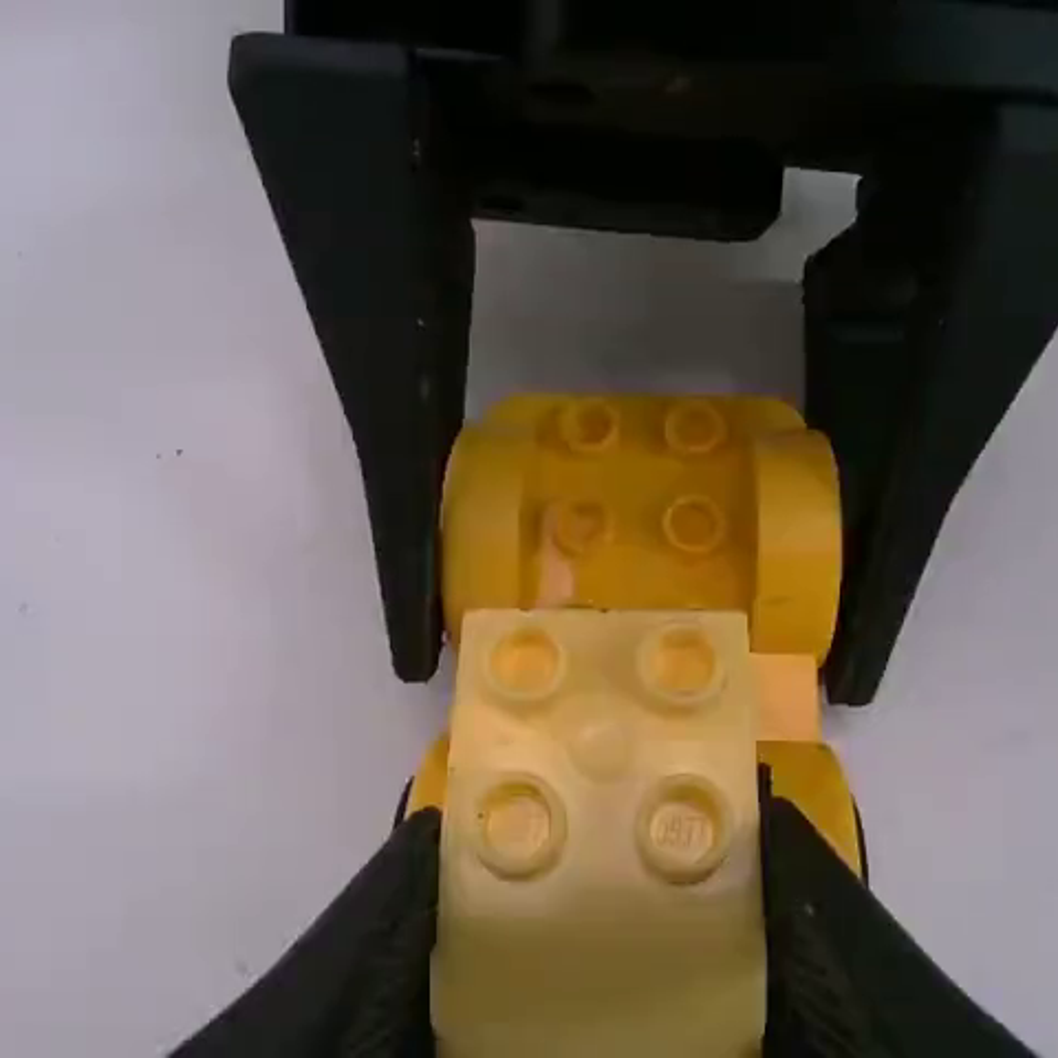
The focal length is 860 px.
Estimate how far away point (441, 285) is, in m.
0.109
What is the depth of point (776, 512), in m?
0.116
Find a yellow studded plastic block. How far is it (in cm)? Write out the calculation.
Location: (602, 931)
Edge pixels: (444, 834), (757, 834)
Size in pixels = 757 - 444 = 313 px
Actual size ≈ 3.1 cm
Distance from the camera = focal length · actual size / size in pixels = 860 · 3.1 / 313 = 8.5 cm
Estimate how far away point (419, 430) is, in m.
0.106
